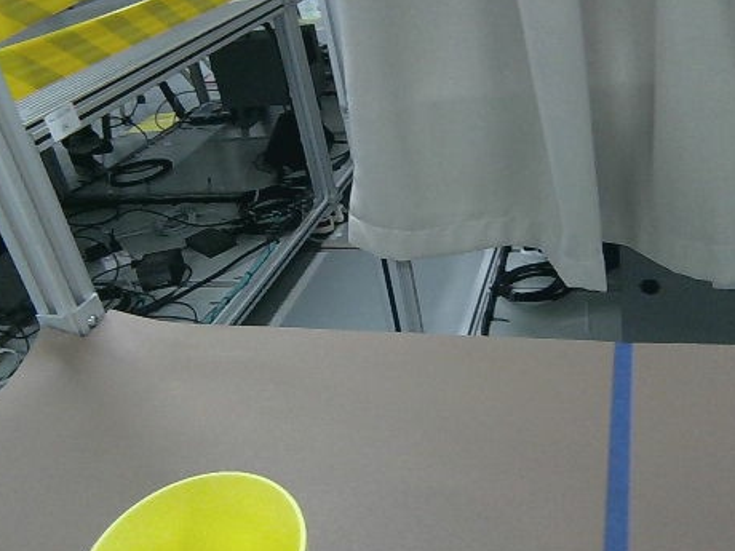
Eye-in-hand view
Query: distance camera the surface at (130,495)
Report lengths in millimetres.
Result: 417 millimetres from the camera.
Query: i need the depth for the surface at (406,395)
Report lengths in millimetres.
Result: 446 millimetres, roughly.
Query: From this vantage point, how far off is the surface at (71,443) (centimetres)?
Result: Roughly 46.6 centimetres.
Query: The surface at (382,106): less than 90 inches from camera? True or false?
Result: true
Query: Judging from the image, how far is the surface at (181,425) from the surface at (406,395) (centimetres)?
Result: My estimate is 13.9 centimetres.
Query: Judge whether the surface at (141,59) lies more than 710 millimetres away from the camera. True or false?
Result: true
